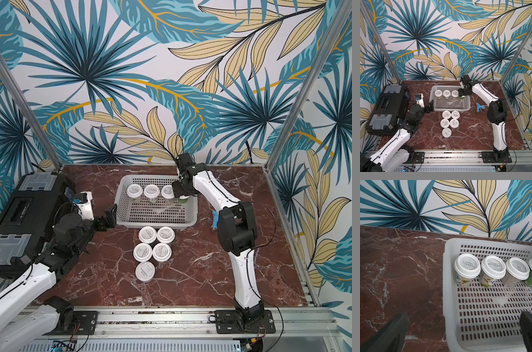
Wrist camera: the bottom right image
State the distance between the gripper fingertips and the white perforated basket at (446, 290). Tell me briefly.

Around 13.9 centimeters, I'd say.

